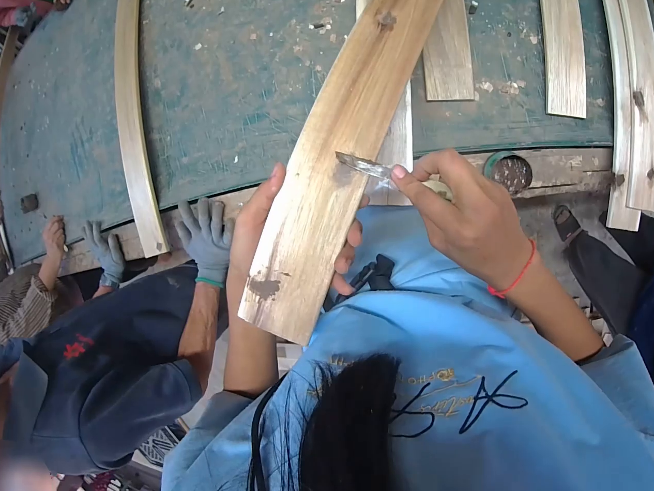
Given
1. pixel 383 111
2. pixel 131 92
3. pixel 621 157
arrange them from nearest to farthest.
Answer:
pixel 383 111 < pixel 621 157 < pixel 131 92

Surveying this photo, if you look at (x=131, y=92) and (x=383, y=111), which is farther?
(x=131, y=92)

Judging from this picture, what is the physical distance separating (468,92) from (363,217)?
0.238 meters

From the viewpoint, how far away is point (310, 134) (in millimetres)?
266

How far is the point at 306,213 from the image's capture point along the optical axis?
26.9 centimetres

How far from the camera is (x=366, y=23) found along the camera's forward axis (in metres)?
0.255

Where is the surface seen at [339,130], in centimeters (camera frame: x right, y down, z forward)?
(0.8, -9.9, 26.2)

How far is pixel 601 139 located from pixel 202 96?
26.39 inches

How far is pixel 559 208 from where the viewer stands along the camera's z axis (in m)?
1.109

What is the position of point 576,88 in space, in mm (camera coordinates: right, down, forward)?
(361, -246, 326)

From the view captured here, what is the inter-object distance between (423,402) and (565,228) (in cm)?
133.7

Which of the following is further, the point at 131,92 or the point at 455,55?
the point at 131,92

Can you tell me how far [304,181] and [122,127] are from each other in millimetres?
507

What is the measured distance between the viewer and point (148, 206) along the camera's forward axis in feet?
1.775

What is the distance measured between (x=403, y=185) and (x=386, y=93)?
8.8 cm

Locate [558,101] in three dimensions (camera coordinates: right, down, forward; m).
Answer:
(0.330, -0.220, 0.343)

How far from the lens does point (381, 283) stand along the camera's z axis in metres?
0.326

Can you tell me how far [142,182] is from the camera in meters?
0.529

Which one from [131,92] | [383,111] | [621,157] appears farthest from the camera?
[131,92]

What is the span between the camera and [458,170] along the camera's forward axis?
20.5 cm

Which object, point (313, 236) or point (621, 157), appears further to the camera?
point (621, 157)

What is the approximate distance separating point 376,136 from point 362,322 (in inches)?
6.55

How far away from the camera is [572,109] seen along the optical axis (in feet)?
1.115
